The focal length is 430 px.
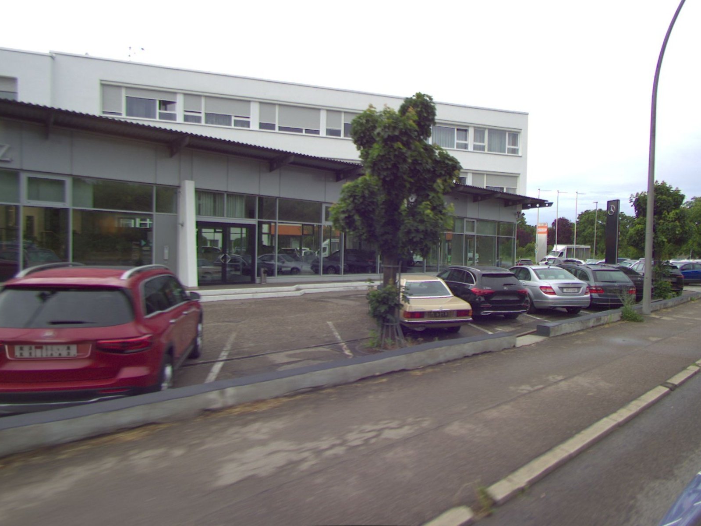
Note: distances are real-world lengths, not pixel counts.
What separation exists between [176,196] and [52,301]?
11307 mm

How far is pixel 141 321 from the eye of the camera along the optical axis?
4.69 meters

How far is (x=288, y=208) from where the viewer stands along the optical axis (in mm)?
24048

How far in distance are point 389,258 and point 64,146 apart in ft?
36.2

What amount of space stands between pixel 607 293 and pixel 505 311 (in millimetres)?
5023

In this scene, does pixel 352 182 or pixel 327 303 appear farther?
pixel 327 303

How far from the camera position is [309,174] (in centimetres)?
1887

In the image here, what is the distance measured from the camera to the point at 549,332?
25.9 ft

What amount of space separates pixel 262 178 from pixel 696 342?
1459 centimetres

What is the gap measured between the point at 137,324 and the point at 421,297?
6761 mm

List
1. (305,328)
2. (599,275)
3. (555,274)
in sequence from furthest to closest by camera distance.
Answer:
1. (599,275)
2. (555,274)
3. (305,328)

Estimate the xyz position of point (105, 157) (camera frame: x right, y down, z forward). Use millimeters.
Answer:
(-7804, -3246, 14095)

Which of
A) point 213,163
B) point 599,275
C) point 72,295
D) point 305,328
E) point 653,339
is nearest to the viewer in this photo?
point 72,295

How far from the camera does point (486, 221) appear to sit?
27.9m

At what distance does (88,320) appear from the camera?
4349mm

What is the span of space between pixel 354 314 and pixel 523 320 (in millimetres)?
4731

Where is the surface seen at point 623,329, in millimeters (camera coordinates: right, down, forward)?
(5637, 1319, 8833)

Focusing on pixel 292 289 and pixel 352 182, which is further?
pixel 292 289

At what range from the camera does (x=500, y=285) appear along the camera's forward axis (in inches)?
446

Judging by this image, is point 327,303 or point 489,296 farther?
point 327,303

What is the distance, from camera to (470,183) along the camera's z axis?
2334 cm

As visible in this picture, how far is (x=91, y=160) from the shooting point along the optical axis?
45.5ft

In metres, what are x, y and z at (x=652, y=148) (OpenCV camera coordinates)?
(7.98, -2.91, 11.23)
